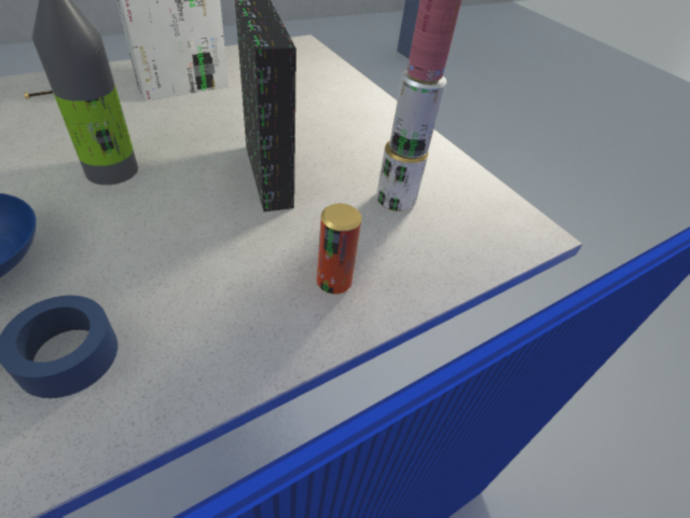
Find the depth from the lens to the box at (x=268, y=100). Around 25.0 inches.
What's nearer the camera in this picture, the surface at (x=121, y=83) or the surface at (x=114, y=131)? The surface at (x=114, y=131).
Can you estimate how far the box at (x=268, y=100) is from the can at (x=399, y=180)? Around 9.8 inches.
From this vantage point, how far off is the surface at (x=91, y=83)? Around 26.3 inches.
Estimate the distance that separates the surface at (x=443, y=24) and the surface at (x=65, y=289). Around 24.4 inches.
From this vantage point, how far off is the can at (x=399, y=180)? Around 29.8 inches.
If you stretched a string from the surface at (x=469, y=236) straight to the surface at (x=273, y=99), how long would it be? Around 15.4 inches.
